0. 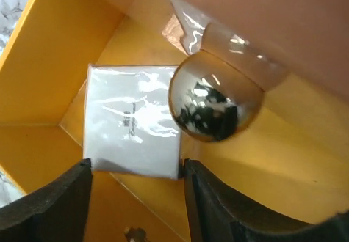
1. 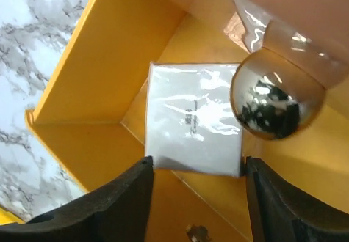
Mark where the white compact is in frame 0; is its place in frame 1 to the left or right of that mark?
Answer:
right
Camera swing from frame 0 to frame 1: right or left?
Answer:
left
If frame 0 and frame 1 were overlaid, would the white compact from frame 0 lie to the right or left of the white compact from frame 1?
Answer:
left
